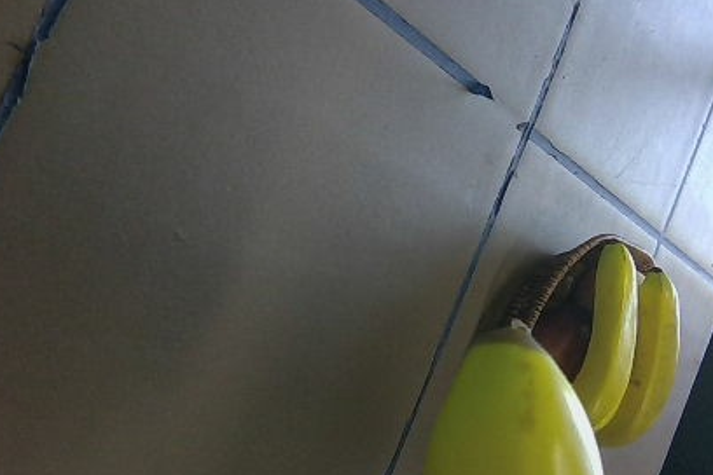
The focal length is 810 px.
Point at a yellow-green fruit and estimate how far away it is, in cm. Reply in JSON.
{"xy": [657, 311], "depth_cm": 74.9}
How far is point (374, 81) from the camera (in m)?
0.499
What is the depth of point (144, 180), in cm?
38.7
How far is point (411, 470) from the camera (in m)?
0.661
